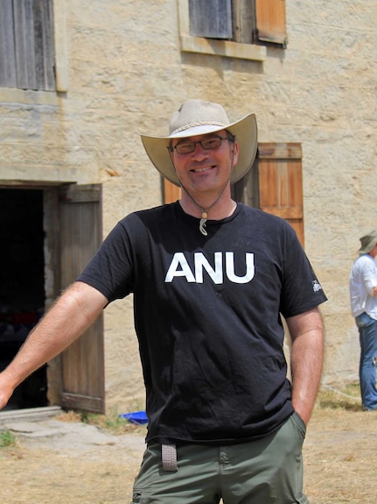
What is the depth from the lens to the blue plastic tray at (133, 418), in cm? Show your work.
Opposite edges: (119, 417), (146, 413)
Actual size across the line of sight ≈ 26.1 cm
Size in the image = √((146 - 119)² + (417 - 413)²) = 27 px
Focal length ≈ 930 px
Depth = focal length × actual size / size in the image = 930 × 26.1 / 27 = 899.0 cm
